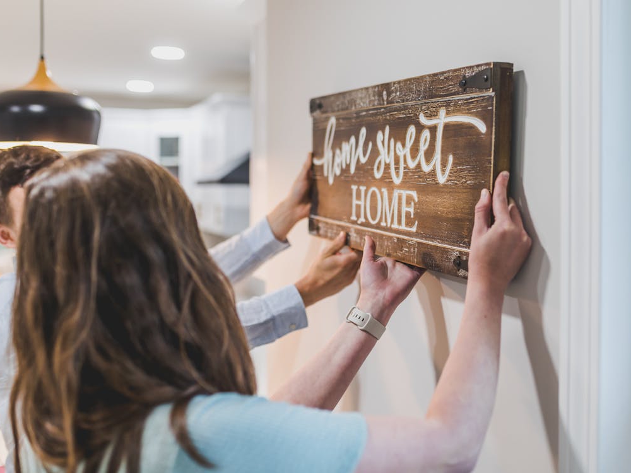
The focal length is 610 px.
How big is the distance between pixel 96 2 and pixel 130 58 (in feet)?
4.17

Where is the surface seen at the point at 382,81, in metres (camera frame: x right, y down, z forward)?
(0.12, -0.28, 1.08)

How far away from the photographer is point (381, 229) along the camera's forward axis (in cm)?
100

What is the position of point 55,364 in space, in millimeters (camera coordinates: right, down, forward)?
(-247, 122, 582)

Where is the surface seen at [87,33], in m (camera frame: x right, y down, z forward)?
(-1.16, -1.04, 3.11)

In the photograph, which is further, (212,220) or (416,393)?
(212,220)

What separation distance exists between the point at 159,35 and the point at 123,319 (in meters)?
2.84

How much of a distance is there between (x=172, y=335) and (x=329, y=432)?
0.60 ft

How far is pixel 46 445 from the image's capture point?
598 mm

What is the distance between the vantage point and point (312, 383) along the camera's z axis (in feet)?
2.89

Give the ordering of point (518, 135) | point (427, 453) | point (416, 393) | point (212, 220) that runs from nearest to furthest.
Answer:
point (427, 453)
point (518, 135)
point (416, 393)
point (212, 220)

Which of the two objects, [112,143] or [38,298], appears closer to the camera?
[38,298]

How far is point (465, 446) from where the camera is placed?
0.60 meters

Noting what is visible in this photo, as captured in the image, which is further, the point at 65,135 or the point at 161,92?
the point at 161,92

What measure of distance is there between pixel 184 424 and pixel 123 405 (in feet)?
0.23

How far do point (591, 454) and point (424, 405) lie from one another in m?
0.37

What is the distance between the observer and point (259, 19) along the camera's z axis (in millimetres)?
2391

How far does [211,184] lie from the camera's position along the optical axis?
4430mm

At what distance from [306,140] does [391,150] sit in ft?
1.57

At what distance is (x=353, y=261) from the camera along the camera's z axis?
116 centimetres

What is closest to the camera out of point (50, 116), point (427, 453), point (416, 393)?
point (427, 453)

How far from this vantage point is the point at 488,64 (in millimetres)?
731

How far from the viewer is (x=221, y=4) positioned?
2.55 meters
